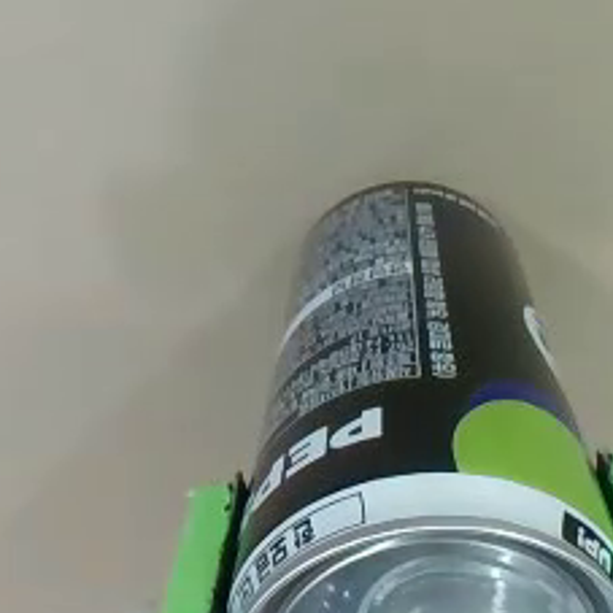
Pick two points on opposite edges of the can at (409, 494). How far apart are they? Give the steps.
True size ~ 4.8 cm
Edges: (247, 506), (595, 482)
Size in the image = sqrt((595 - 247)**2 + (506 - 482)**2) = 349 px
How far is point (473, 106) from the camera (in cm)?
23.5
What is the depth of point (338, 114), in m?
0.234
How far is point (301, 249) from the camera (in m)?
0.245
